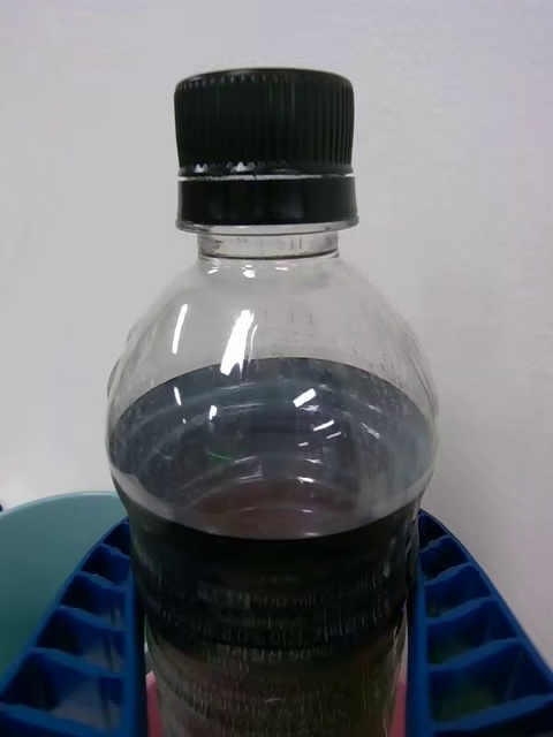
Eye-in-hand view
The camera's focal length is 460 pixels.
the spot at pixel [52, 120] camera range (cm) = 32
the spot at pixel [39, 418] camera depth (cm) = 47
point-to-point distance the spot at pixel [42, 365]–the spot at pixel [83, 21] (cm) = 28
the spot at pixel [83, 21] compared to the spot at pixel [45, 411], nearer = spot at pixel [83, 21]
